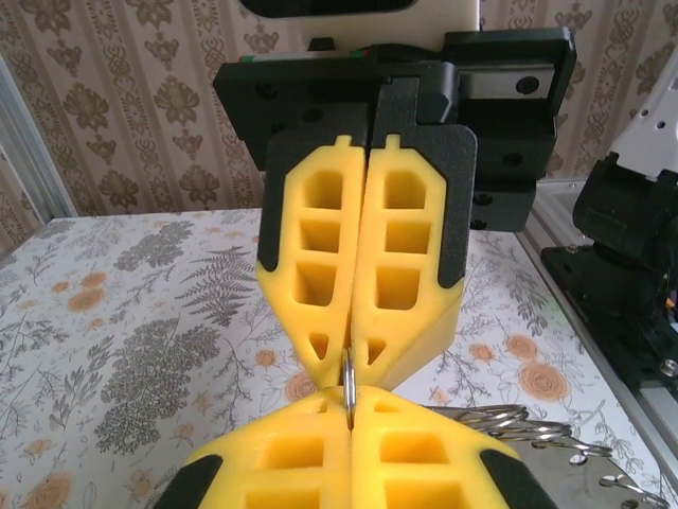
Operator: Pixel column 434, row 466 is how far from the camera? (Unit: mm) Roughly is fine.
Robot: About 61 mm.
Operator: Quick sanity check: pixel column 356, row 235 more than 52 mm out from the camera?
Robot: Yep
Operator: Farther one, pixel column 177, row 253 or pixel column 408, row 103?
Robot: Pixel column 177, row 253 is farther.
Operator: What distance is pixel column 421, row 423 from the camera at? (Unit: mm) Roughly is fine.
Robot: 72 mm or so.
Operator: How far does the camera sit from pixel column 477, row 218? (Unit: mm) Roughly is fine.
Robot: Estimated at 153 mm.
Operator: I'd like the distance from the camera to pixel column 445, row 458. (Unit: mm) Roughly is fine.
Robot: Roughly 65 mm from the viewpoint.
